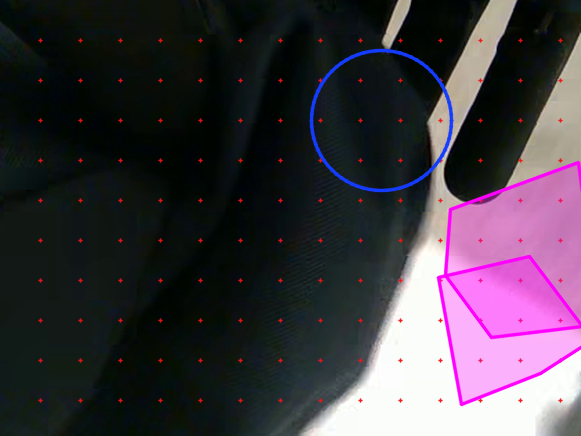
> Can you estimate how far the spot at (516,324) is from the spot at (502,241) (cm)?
About 10.8 cm.
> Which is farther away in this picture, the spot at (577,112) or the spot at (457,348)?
The spot at (577,112).
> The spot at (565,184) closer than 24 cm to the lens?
Nope.
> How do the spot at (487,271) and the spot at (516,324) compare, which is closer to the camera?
The spot at (516,324).
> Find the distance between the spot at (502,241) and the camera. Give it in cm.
About 61.3 cm.
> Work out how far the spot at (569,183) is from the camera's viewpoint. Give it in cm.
About 57.5 cm.
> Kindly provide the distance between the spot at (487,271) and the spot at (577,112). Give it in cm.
About 20.1 cm.
